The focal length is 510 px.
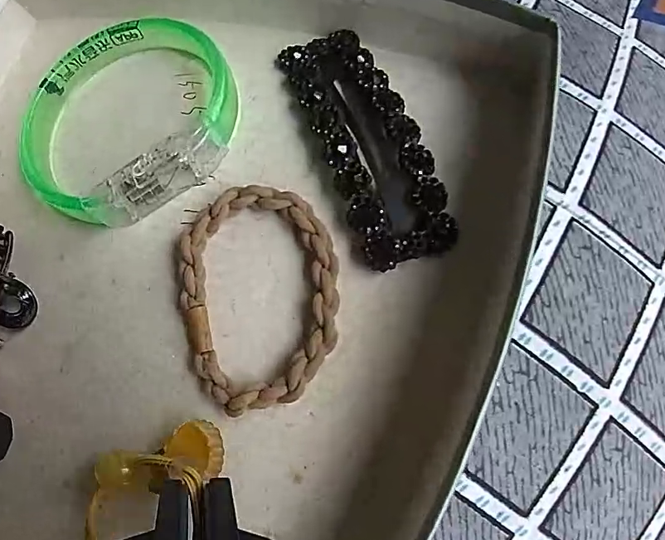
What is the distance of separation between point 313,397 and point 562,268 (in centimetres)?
8.4

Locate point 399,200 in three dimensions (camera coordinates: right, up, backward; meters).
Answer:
(0.019, 0.019, -0.141)

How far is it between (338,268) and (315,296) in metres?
0.011

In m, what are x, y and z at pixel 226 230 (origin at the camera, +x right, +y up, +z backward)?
(-0.031, 0.012, -0.148)

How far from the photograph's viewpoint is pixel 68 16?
0.178 metres

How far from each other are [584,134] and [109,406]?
17.6 cm

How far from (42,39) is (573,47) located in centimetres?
21.2

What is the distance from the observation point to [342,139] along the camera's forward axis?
145 mm

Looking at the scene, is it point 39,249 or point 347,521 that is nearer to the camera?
point 347,521

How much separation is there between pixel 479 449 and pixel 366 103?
10.2 cm

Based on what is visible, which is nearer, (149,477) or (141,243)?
(149,477)

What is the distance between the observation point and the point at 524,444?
5.18 inches

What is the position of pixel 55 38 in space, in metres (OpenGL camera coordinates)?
(-0.109, 0.106, -0.181)

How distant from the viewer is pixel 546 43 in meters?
0.126

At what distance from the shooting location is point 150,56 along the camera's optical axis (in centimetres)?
16.8

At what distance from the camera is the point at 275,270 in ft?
0.471

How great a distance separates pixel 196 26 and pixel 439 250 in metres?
0.115

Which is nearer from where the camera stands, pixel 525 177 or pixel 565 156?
pixel 525 177

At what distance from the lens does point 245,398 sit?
13.3cm

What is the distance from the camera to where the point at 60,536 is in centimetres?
12.9

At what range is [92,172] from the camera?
0.158 metres
